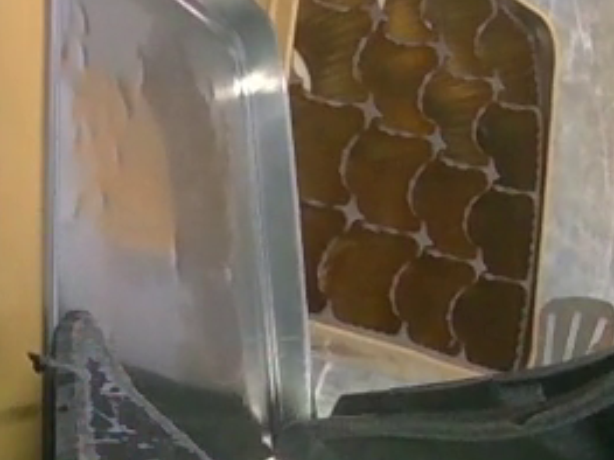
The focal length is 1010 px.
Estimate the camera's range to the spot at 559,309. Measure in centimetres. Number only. 60.4
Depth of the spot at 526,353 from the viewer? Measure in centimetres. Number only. 49.5
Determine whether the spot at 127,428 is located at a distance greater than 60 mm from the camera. Yes.
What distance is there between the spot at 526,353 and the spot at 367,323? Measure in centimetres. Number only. 10.2
